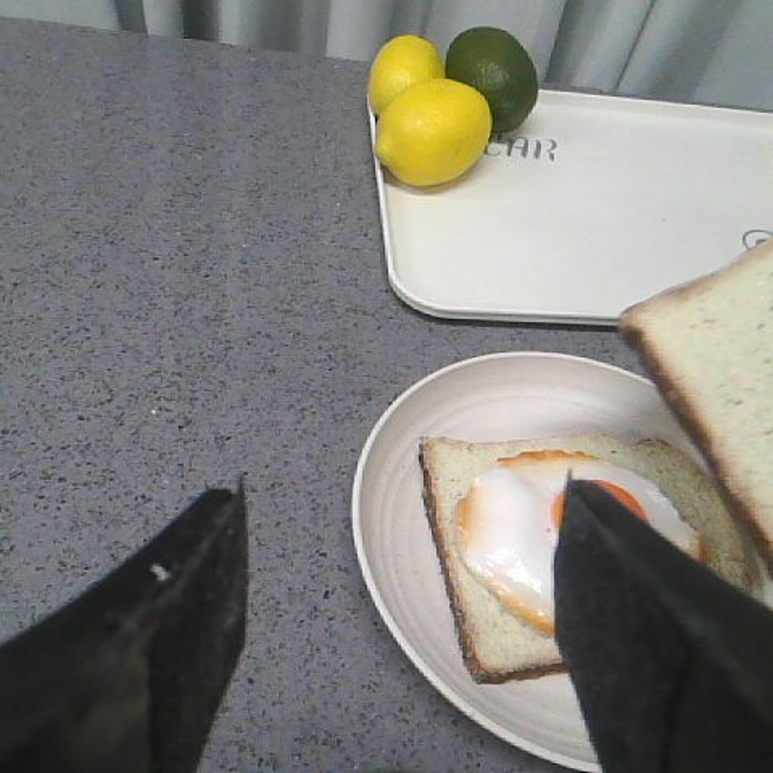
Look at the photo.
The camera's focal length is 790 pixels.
Question: which way does the tray at (614, 200) need to move to get to the lime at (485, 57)? left or right?
Answer: left

Question: To reach the round white plate at (506, 395), which vertical direction in the picture must the lime travel?
Answer: down

Question: Is the lemon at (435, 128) narrow enough for the jaws at an opening of 0.06 meters? (Y/N)
Answer: N

Question: Taking the tray at (614, 200) as reference, does the lemon lie to the right or left of it in the picture?
Answer: left

